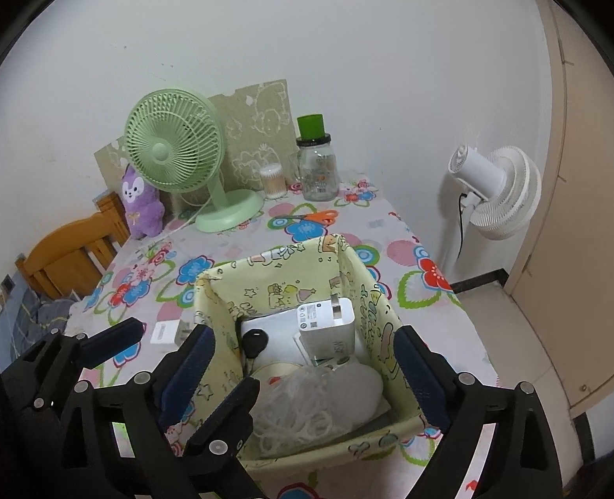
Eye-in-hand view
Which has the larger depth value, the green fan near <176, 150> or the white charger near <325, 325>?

the green fan

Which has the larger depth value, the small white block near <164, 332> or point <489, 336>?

point <489, 336>

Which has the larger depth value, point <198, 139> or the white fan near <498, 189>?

the white fan near <498, 189>

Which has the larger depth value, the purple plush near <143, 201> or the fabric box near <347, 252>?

the purple plush

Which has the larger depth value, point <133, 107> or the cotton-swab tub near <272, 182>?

the cotton-swab tub near <272, 182>

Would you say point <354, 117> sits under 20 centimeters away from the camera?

no

